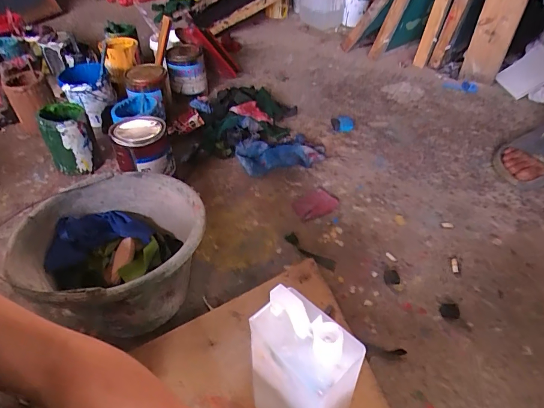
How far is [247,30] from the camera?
144.0cm

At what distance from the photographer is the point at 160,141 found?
2.285ft

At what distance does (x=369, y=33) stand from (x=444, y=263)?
1.01 metres

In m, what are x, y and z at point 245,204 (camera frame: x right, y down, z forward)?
(-0.054, 0.002, 0.738)

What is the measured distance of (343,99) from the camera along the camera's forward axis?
1.08 m

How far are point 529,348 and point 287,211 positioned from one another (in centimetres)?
43.1

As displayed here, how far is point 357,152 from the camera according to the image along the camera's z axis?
0.88 meters

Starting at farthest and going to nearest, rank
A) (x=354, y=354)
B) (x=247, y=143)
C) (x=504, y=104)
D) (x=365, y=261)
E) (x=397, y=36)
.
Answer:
(x=397, y=36) → (x=504, y=104) → (x=247, y=143) → (x=365, y=261) → (x=354, y=354)

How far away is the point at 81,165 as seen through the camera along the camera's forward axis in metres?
0.82

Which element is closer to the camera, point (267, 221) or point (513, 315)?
point (513, 315)

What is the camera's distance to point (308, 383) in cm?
31.4

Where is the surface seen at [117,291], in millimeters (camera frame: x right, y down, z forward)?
(-177, 100, 421)

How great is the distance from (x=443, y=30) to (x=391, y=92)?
29.1cm

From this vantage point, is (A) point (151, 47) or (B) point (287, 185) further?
(A) point (151, 47)

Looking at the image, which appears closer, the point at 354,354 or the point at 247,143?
the point at 354,354

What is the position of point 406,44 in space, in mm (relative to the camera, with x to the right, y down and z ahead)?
(485, -576, 1348)

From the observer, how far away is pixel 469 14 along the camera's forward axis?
1129 millimetres

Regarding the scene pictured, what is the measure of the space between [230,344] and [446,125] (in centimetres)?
79.7

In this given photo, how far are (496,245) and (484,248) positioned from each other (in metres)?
0.03

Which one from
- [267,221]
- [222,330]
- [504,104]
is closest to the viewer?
[222,330]

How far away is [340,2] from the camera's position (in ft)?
5.86

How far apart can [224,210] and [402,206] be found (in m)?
0.35

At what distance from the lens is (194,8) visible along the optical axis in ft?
5.18
